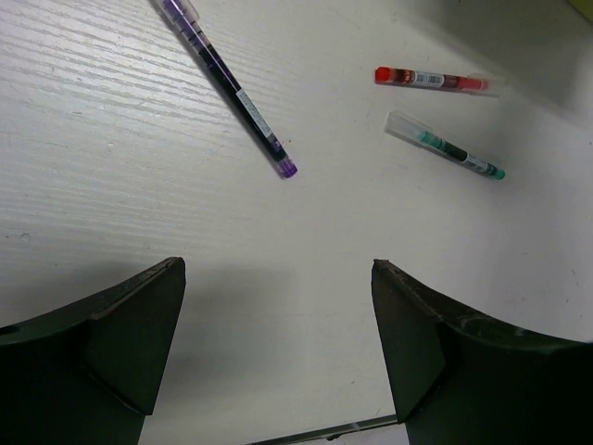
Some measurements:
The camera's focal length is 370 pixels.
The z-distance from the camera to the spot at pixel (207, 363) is 22.4 cm.
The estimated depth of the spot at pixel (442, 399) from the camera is 8.0 cm.
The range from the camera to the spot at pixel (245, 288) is 22.8 cm.
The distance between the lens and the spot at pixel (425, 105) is 27.5 cm.
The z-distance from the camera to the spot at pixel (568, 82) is 36.2 cm.
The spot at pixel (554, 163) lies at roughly 37.3 cm from the camera.
